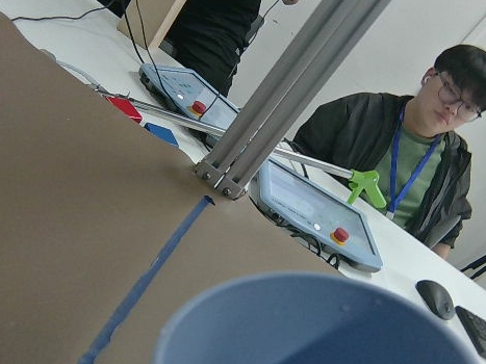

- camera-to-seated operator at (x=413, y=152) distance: 1388mm.
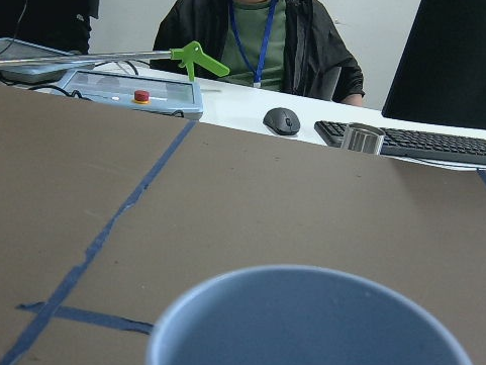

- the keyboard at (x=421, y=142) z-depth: 1017mm.
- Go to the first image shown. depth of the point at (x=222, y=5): 1551mm.
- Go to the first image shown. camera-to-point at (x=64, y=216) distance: 421mm.
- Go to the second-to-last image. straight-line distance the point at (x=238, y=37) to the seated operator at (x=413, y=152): 681mm.
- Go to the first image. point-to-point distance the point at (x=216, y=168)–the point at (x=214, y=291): 456mm.
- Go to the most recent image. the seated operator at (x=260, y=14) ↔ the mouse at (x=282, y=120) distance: 521mm.
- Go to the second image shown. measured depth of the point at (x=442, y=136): 1091mm.
